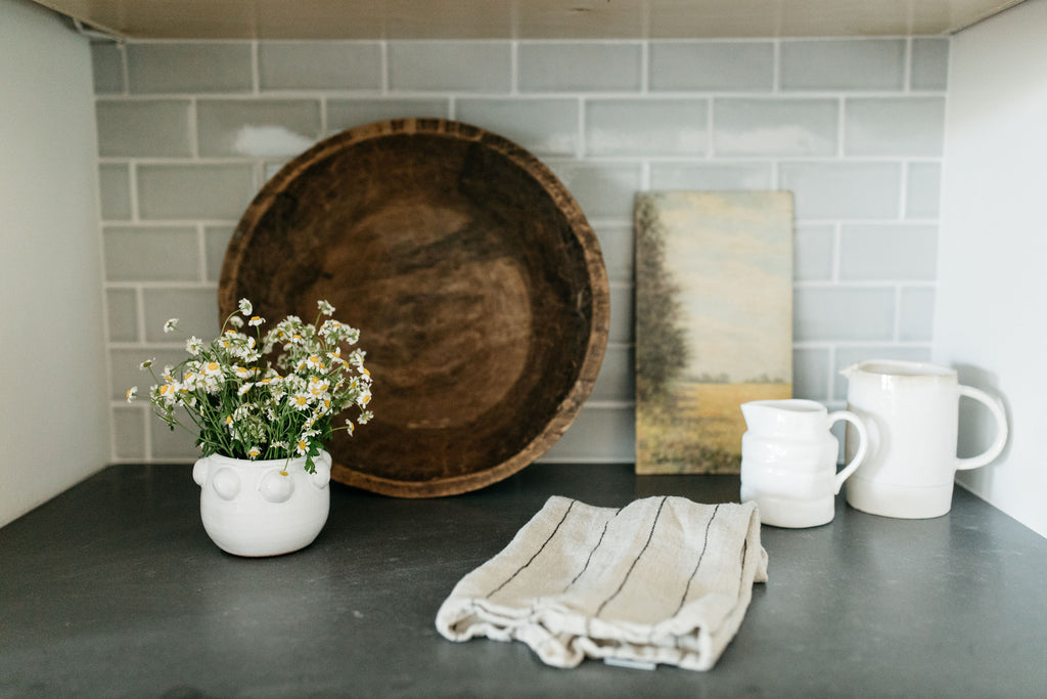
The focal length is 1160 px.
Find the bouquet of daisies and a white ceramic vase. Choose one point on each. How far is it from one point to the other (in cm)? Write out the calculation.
Bouquet of daisies: at (266, 387), depth ≈ 110.7 cm
White ceramic vase: at (263, 504), depth ≈ 108.4 cm
Gap across the image ≈ 10.8 cm
Depth gap = 110.7 − 108.4 = 2.3 cm
Total distance = √(gap across the image² + depth gap²) = √(10.8² + 2.3²) = 11.0 cm
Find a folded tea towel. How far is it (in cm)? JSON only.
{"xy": [616, 581], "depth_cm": 97.9}
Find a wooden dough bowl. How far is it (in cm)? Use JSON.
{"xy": [436, 296], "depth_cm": 137.2}
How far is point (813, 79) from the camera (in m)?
1.363
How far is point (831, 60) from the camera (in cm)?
136.1
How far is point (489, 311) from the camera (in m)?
1.367
